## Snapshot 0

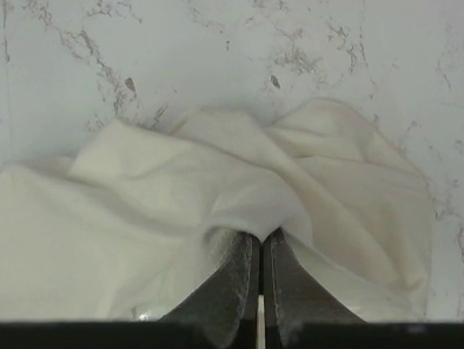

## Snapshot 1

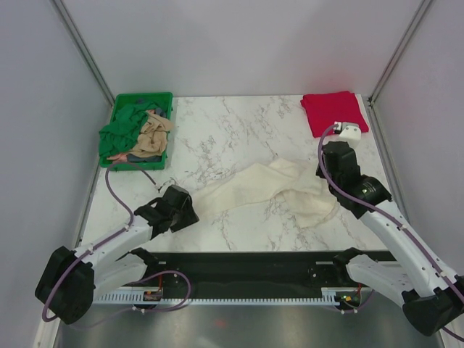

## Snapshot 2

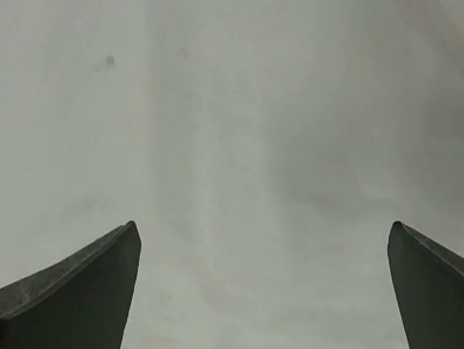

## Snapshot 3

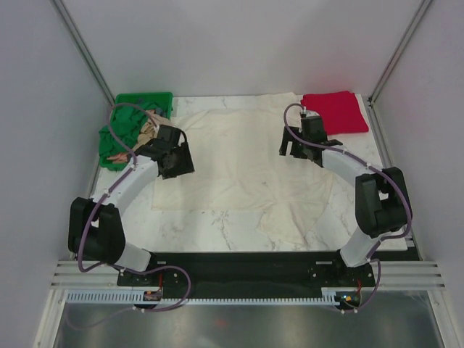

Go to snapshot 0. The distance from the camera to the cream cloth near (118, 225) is 34.5cm.
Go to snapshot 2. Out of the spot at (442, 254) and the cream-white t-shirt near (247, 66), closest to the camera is the spot at (442, 254).
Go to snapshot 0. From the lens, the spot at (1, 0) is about 45.2cm away.
